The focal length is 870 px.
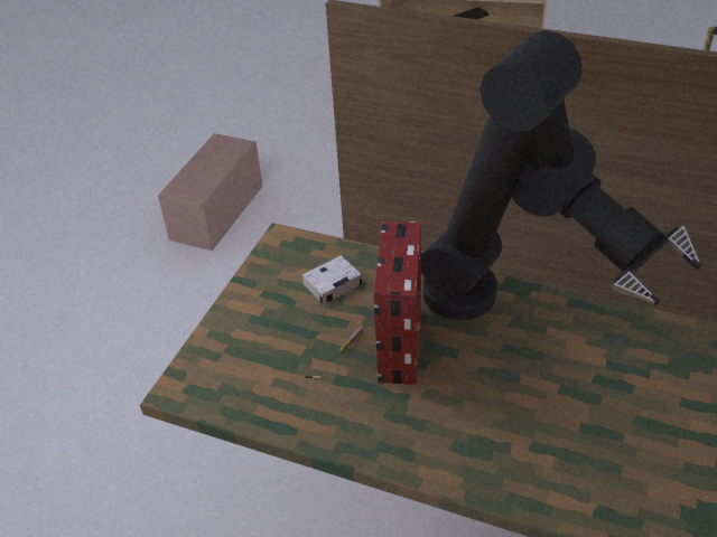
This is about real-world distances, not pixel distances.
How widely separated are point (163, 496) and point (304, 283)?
3.266 ft

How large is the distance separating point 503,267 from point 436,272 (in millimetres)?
634

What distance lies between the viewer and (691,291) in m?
1.936

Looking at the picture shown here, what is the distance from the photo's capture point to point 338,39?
185.6 centimetres

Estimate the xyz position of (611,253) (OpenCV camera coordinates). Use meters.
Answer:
(0.379, -0.023, 1.304)

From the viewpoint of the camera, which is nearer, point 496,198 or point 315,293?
point 496,198

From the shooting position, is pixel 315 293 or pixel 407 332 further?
pixel 315 293

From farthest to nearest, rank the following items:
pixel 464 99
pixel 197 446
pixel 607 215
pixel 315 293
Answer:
1. pixel 197 446
2. pixel 464 99
3. pixel 315 293
4. pixel 607 215

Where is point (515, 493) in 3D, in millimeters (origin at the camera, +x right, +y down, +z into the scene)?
(232, 333, 1281)

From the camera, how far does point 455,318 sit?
5.052ft

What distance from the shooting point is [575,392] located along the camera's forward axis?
4.643ft

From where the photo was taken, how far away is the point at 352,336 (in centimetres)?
151.7

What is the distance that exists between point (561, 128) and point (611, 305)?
42.6 cm

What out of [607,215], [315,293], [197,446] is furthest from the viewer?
[197,446]

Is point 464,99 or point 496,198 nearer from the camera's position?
point 496,198

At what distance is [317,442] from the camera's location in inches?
53.77

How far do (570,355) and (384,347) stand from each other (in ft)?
1.085

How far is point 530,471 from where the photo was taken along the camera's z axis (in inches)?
51.49

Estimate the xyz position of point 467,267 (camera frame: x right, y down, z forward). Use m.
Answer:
(0.184, -0.001, 1.460)

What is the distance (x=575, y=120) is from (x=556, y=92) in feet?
2.011

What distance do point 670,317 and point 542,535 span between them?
1.643 ft

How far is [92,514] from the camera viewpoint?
7.509 feet

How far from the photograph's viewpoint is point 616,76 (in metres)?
1.672
